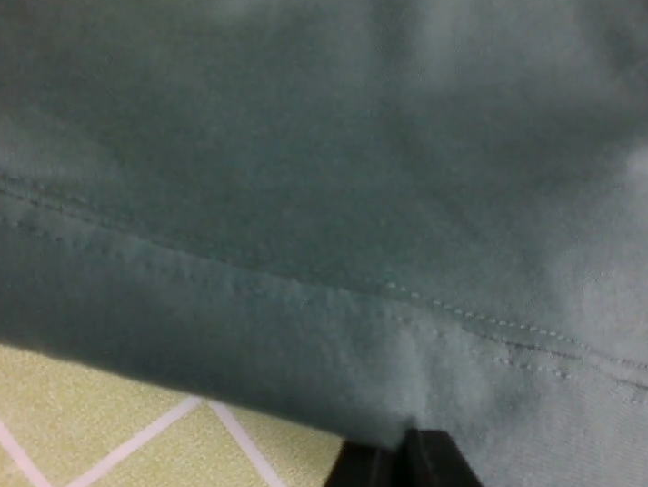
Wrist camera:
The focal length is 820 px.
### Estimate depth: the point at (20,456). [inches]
7.5 in

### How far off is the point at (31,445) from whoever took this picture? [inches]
7.6 in

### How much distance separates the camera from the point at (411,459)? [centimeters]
10.3 cm

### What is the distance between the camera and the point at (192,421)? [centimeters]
20.0 cm

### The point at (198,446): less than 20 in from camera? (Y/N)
Y

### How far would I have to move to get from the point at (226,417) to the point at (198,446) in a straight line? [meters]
0.009 m

